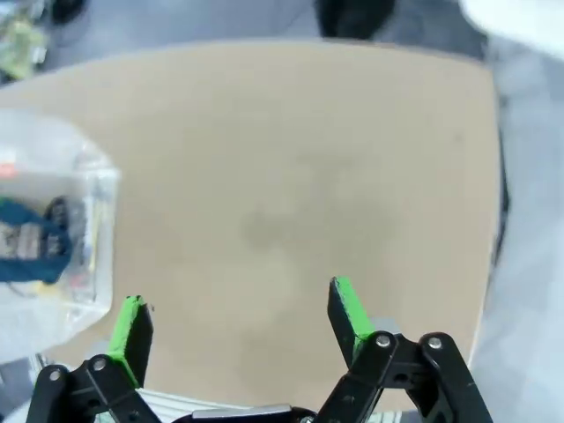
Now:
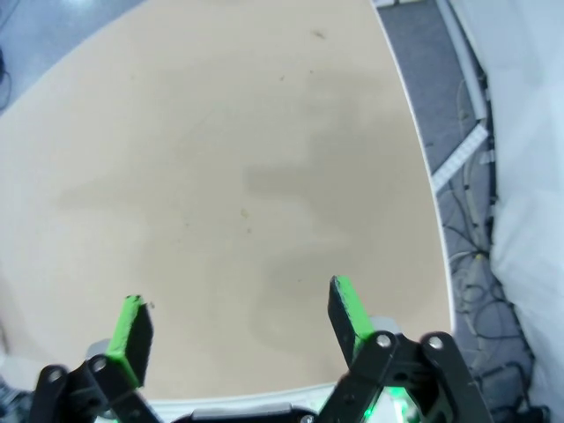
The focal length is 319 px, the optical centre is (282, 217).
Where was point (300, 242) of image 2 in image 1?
[391, 282]
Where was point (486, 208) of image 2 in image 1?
hidden
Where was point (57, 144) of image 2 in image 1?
[176, 97]
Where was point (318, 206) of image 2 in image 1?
[417, 258]
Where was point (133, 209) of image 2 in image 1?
[243, 196]
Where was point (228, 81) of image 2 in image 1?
[386, 129]
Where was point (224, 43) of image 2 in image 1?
[392, 97]
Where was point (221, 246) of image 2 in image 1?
[321, 262]
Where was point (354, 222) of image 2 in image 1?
[438, 280]
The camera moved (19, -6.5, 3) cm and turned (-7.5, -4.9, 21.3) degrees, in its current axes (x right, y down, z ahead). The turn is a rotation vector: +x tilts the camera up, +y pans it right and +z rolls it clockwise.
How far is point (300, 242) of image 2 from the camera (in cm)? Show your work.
Match in image 1: (391, 282)
Lens distortion: too large to triangulate
Depth by eye ≈ 40.6 cm
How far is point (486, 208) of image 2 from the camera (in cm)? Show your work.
Match in image 1: hidden, so can't triangulate
Depth by eye ≈ 116.7 cm
